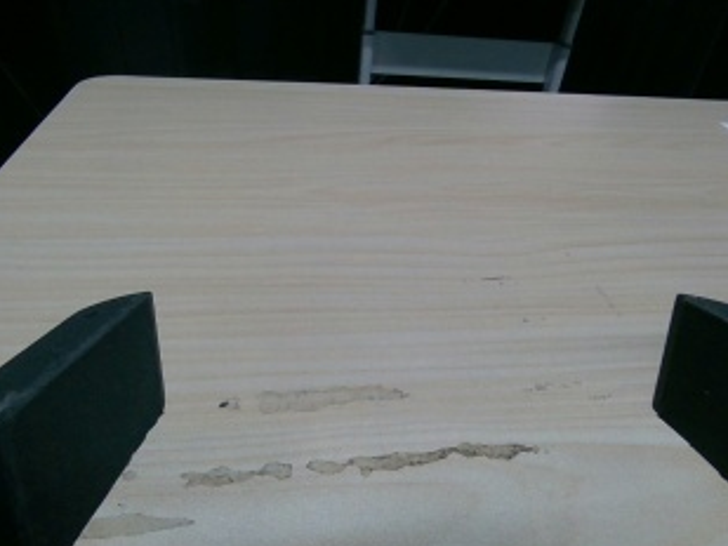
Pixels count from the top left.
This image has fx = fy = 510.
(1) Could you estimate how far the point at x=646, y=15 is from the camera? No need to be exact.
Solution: 1182 millimetres
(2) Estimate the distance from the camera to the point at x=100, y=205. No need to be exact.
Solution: 240 millimetres
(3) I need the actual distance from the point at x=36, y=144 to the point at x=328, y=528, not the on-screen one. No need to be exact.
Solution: 270 millimetres
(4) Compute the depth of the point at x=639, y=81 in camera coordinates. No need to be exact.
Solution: 1268 millimetres
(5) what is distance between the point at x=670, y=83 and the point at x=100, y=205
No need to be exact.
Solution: 1428 millimetres
